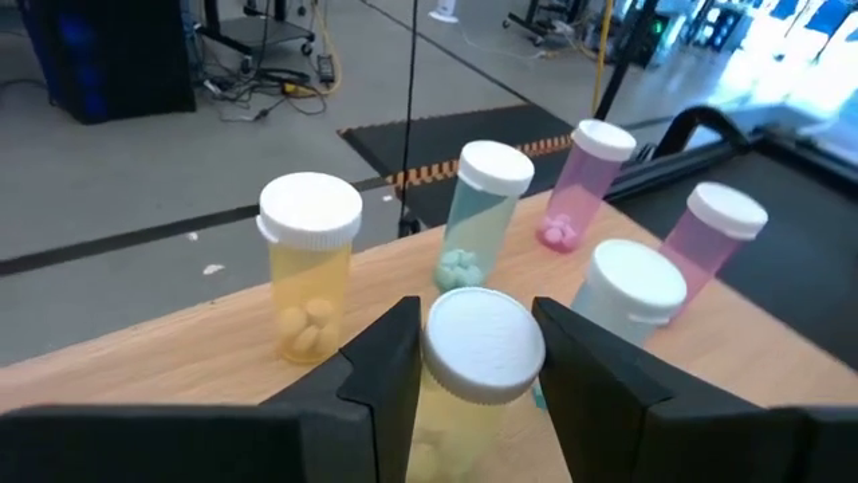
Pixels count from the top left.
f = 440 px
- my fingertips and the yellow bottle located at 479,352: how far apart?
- roughly 2.2 centimetres
